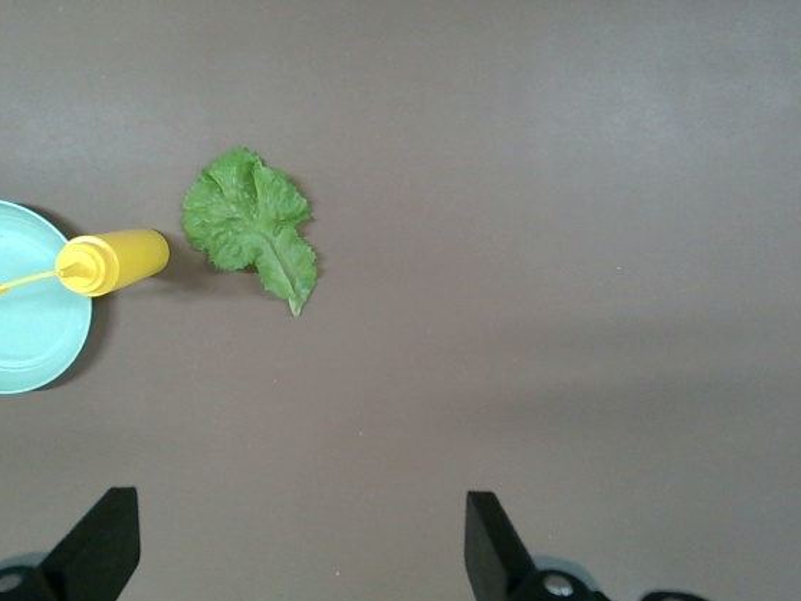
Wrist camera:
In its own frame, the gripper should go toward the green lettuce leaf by 0.08 m to the left and 0.11 m up.
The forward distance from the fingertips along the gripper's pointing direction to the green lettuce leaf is 0.40 m.
